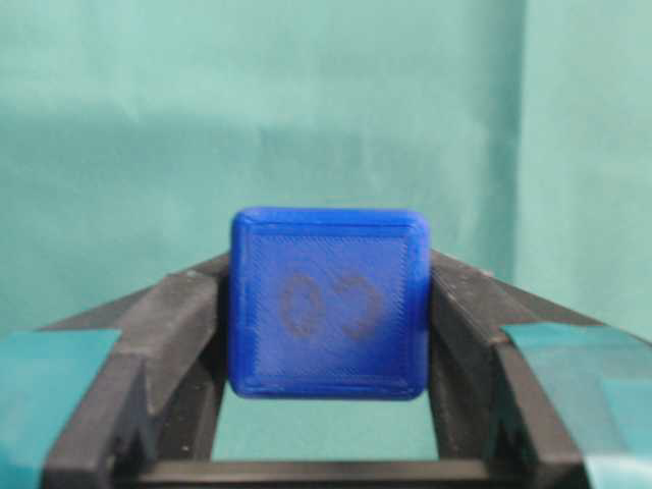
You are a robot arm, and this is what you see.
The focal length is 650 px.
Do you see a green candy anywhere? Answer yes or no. no
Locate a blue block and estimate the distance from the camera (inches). x=329, y=302, 5 in
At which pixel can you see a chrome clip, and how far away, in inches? can't see any chrome clip
